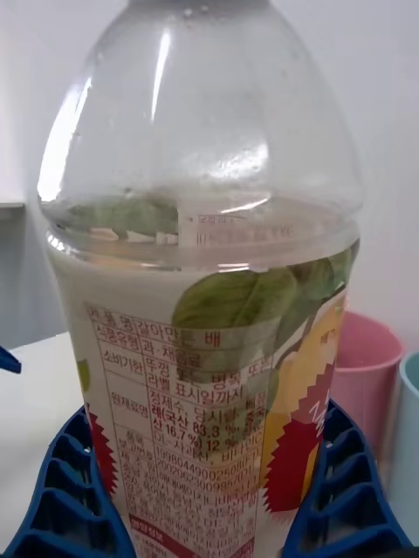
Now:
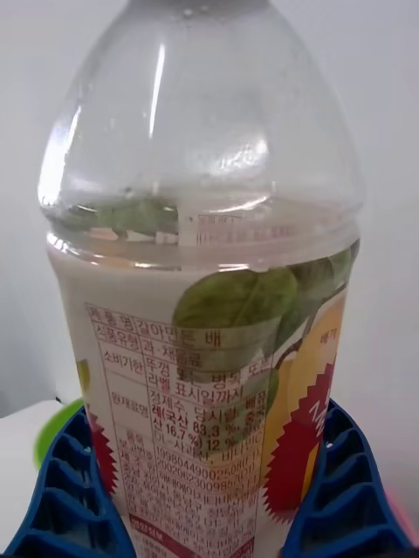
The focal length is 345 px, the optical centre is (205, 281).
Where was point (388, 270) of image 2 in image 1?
[406, 201]
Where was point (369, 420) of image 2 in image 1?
[383, 313]
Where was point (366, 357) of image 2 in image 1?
[384, 266]
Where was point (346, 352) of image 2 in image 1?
[370, 263]
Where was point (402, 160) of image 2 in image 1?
out of view
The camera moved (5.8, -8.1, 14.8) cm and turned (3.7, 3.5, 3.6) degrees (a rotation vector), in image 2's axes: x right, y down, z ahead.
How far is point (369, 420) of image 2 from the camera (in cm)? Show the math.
Match in image 1: (383, 313)
Lens distortion: small
Without the rotation = (383, 313) rotated by (-3.7, -3.5, -3.6) degrees = (361, 324)
Parallax in y = 324 - 420 = -96 px
Pixels from centre = 324 - 281 = 43 px
Depth = (focal length * move down - pixels from centre * move ahead) / parallax = (345 * (-8.1) - 43 * 14.8) / (-96) = (-2794.5 - 636.4) / (-96) = -3430.9 / (-96) = 35.7 cm
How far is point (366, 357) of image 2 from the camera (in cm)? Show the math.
Match in image 1: (384, 266)
Lens distortion: small
Without the rotation = (384, 266) rotated by (-3.7, -3.5, -3.6) degrees = (357, 278)
Parallax in y = 278 - 357 = -79 px
Pixels from centre = 278 - 281 = -3 px
Depth = (focal length * move down - pixels from centre * move ahead) / parallax = (345 * (-8.1) - (-3) * 14.8) / (-79) = (-2794.5 - (-44.4)) / (-79) = -2750.1 / (-79) = 34.8 cm
